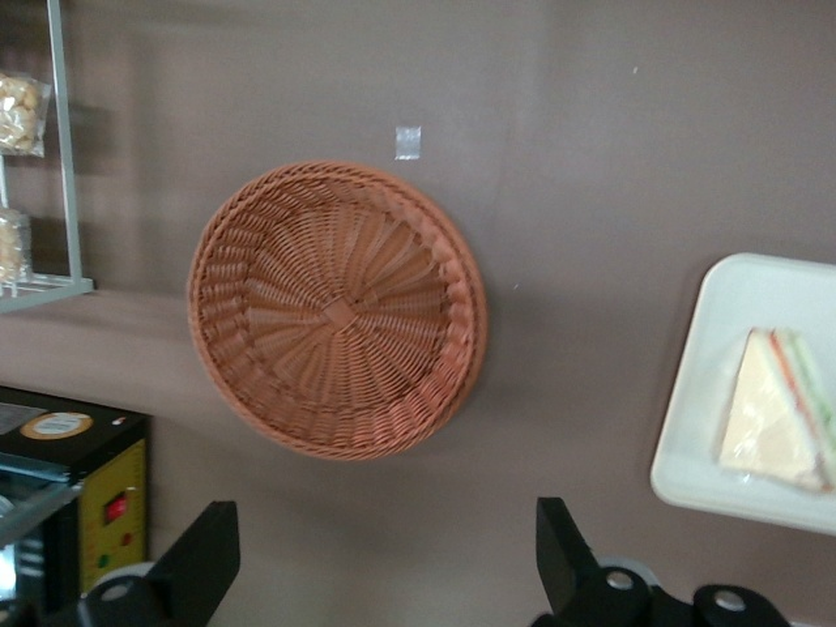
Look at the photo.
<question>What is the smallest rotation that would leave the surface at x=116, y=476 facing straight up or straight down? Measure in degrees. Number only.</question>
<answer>88</answer>
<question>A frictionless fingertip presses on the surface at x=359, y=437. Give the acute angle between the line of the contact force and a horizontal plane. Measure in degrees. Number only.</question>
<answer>30</answer>
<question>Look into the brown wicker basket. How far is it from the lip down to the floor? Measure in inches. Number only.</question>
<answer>1.9</answer>
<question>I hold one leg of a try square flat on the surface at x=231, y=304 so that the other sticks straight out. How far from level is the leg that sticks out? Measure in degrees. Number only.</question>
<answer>34</answer>
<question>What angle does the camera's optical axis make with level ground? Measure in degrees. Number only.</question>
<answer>75</answer>
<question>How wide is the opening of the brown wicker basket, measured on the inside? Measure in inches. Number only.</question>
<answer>10.7</answer>
